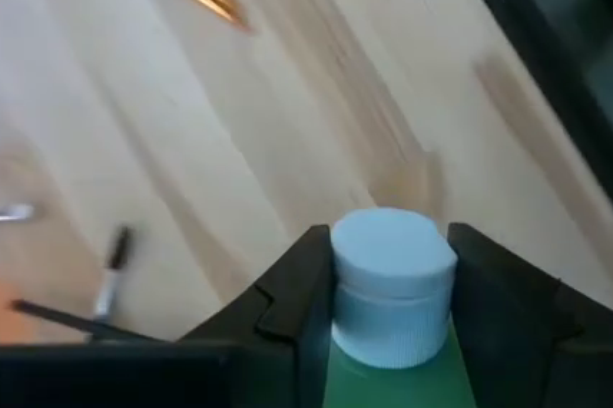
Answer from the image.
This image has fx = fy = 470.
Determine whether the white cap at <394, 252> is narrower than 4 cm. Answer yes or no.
yes
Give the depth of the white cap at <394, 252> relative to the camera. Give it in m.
approximately 0.090 m
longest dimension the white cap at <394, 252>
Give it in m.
approximately 0.032 m
